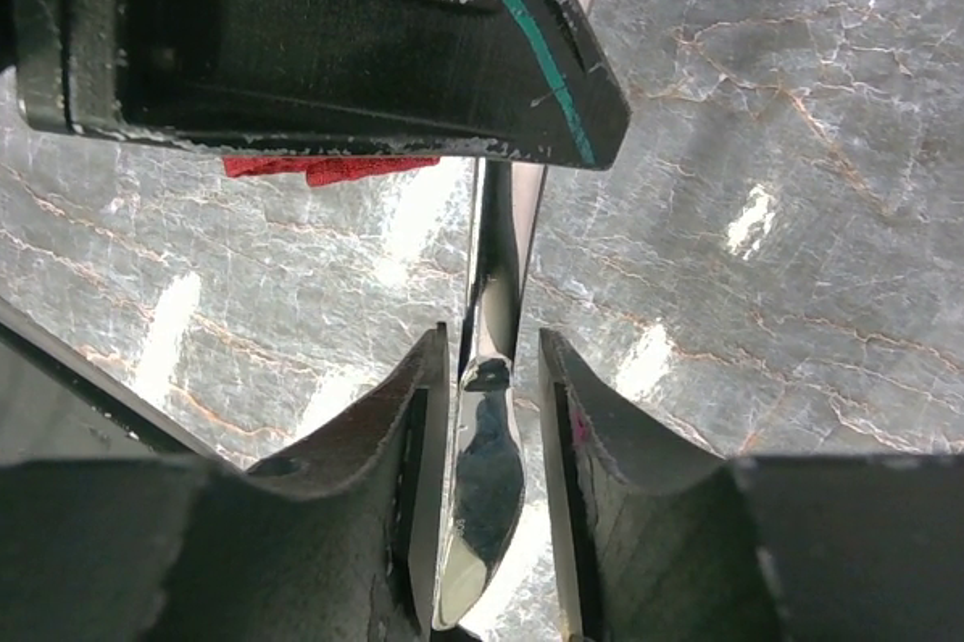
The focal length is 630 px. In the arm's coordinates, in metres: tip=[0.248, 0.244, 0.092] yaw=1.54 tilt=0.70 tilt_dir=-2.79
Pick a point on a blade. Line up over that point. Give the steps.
Blade: at (494, 479)
Where the gripper would land: (493, 345)
Offset right in the picture ≈ 0.005 m
Offset up in the picture ≈ -0.027 m
Picture right, in the arm's axes = (cos(yaw), sin(yaw)) = (cos(1.54), sin(1.54)) = (0.031, 1.000)
Picture up, in the arm's axes = (-sin(yaw), cos(yaw)) = (-1.000, 0.031)
Move = offset right * picture right + offset up * picture up = 0.005 * (0.031, 1.000) + (-0.027) * (-1.000, 0.031) = (0.027, 0.004) m
Target = tip + move = (0.248, 0.244) + (0.027, 0.004) = (0.275, 0.248) m
Length of the move = sqrt(0.027^2 + 0.004^2) = 0.027 m
Lined up before moving (within 0.02 m)? 0.027 >= 0.02, so no
